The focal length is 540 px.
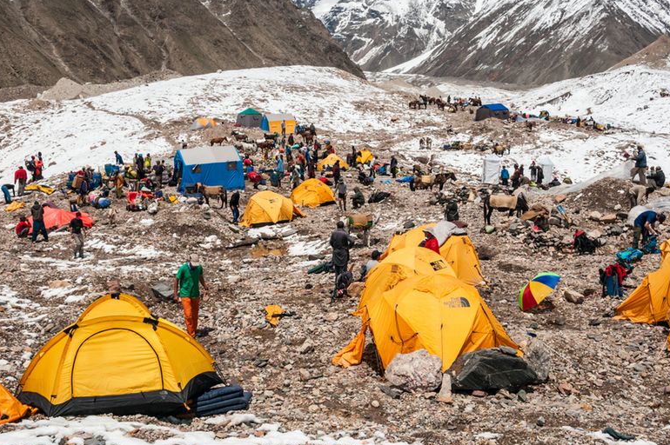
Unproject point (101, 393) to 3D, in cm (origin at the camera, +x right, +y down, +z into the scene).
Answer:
(-341, 250, 787)

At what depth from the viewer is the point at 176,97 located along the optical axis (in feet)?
168

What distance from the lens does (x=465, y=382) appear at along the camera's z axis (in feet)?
28.4

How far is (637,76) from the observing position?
71.1 metres

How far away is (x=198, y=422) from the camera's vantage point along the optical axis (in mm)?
7915

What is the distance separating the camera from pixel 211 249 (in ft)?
67.0

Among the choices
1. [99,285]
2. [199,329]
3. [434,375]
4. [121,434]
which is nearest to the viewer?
[121,434]

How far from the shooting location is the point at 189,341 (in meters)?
8.77

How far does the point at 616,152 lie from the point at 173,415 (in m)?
38.8

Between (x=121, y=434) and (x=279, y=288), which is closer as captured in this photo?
(x=121, y=434)

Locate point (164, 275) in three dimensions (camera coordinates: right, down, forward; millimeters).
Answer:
(-5145, 1619, 16355)

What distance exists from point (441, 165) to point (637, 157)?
14980 millimetres

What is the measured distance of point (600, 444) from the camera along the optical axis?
7.14 meters

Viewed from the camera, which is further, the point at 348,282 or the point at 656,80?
the point at 656,80

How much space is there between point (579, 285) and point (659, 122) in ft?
145

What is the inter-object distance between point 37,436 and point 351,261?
10794mm

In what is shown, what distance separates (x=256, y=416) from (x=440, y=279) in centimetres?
420

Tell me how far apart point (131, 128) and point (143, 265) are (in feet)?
85.3

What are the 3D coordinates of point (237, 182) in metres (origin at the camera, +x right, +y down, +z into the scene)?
(-5.04, -2.03, 27.93)

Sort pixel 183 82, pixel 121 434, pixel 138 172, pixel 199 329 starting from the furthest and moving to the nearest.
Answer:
pixel 183 82, pixel 138 172, pixel 199 329, pixel 121 434

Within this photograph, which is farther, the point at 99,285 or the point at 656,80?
the point at 656,80

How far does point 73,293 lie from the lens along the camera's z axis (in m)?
14.4

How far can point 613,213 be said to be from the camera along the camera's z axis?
2102cm
